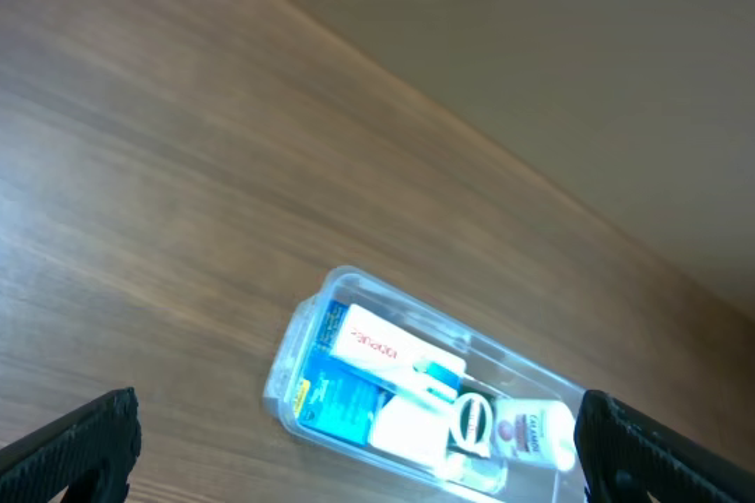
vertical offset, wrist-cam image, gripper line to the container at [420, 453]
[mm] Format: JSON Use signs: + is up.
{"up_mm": -271}

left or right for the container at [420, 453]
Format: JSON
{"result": "right"}

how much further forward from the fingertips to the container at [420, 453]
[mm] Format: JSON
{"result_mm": 217}

